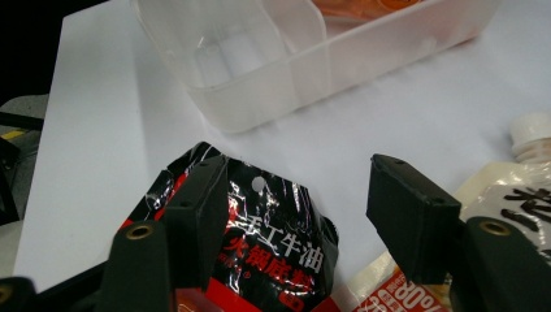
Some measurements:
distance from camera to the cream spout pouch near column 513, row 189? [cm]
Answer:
approx. 13.1 centimeters
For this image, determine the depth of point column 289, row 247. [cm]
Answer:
approx. 13.1 centimeters
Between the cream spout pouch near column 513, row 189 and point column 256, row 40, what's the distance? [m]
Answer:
approx. 0.213 meters
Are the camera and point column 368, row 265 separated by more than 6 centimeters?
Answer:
yes
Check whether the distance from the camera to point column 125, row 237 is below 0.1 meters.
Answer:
yes
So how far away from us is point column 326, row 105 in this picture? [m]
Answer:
approx. 0.197 meters
